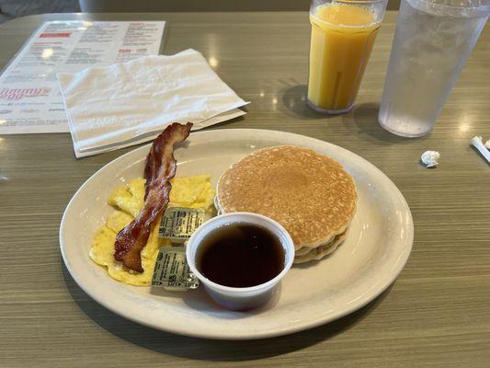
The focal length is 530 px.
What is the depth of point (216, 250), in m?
0.40
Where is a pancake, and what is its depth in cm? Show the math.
Pixel: (292, 193)
Endpoints: (226, 171), (353, 215)
Size in pixels = √((353 - 226)² + (215 - 171)²) = 134 px
Actual size ≈ 11.0 cm
Distance from the camera = focal length × actual size / size in pixels = 530 × 11.0 / 134 = 43.5 cm
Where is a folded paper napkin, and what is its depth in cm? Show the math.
Pixel: (142, 99)
Endpoints: (67, 112), (227, 86)
Size in pixels = √((227 - 67)² + (112 - 86)²) = 162 px
Actual size ≈ 17.4 cm
Distance from the camera = focal length × actual size / size in pixels = 530 × 17.4 / 162 = 56.9 cm
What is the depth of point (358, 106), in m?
0.59
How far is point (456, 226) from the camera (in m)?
0.44
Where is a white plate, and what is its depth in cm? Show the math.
Pixel: (297, 289)
Endpoints: (60, 242), (410, 247)
Size in pixels = √((410 - 60)² + (247 - 242)²) = 350 px
Actual size ≈ 26.5 cm
Distance from the camera = focal length × actual size / size in pixels = 530 × 26.5 / 350 = 40.1 cm
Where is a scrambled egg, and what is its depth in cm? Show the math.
Pixel: (131, 210)
Endpoints: (98, 264), (205, 175)
Size in pixels = √((205 - 98)² + (264 - 175)²) = 139 px
Actual size ≈ 11.8 cm
Distance from the camera = focal length × actual size / size in pixels = 530 × 11.8 / 139 = 45.0 cm
